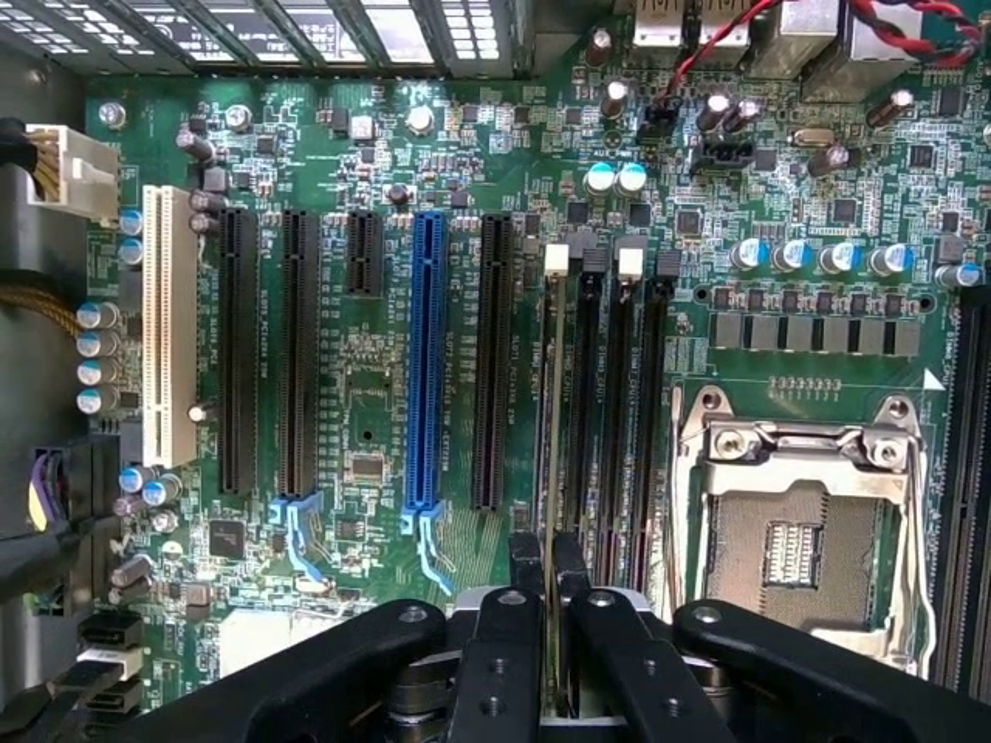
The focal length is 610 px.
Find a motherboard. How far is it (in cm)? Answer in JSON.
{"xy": [438, 318], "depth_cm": 18.6}
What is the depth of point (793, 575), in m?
0.188
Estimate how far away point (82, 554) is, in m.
0.191
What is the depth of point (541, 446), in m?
0.192
